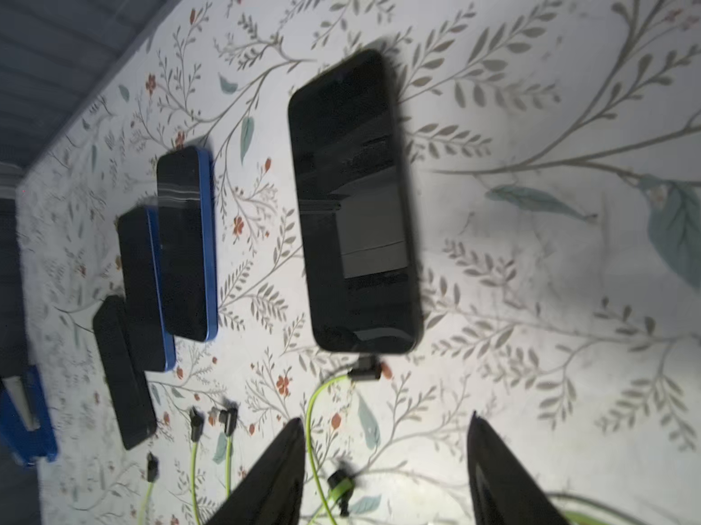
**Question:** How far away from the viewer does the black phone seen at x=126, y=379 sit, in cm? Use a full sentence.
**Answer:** The black phone seen at x=126, y=379 sits 31.4cm from the camera.

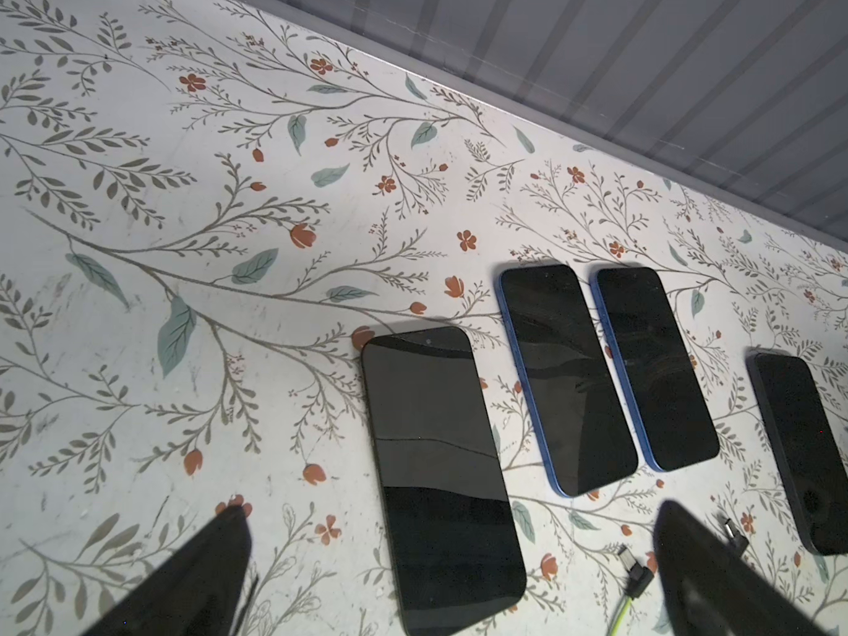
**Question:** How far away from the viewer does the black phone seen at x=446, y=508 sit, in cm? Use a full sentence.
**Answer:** The black phone seen at x=446, y=508 sits 22.7cm from the camera.

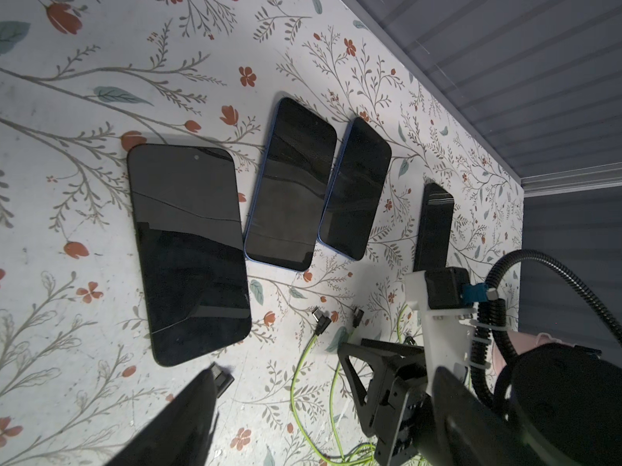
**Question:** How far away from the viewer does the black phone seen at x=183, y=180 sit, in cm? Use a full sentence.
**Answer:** The black phone seen at x=183, y=180 sits 19.1cm from the camera.

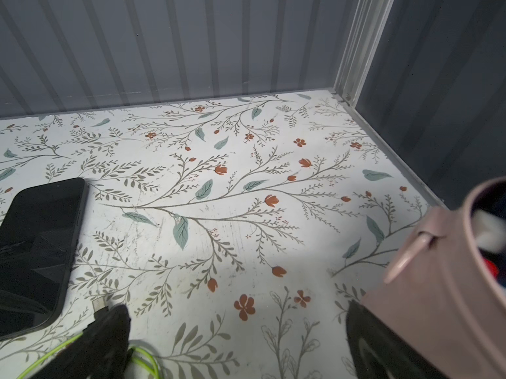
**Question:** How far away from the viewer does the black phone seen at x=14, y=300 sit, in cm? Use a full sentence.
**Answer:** The black phone seen at x=14, y=300 sits 17.2cm from the camera.

